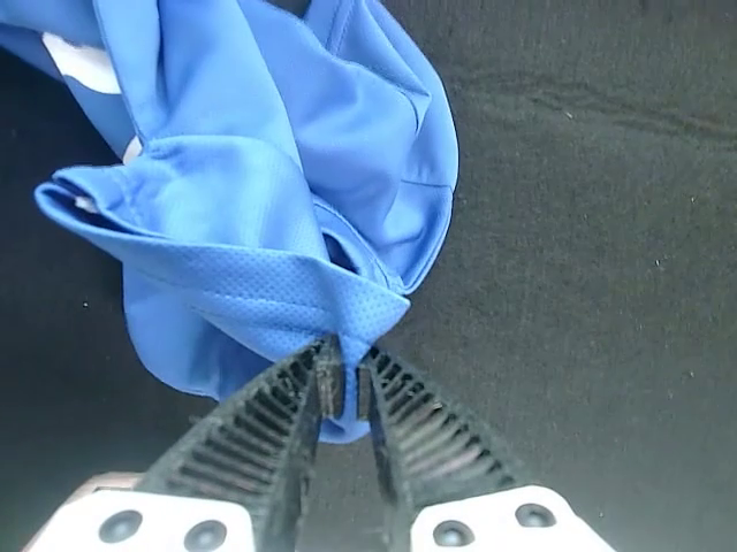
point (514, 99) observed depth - 271 millimeters.
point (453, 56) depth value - 263 millimeters.
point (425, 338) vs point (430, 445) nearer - Point (430, 445).
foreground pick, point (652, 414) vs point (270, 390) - Point (270, 390).
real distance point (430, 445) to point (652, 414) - 256 millimeters.
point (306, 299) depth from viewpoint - 136 millimeters.
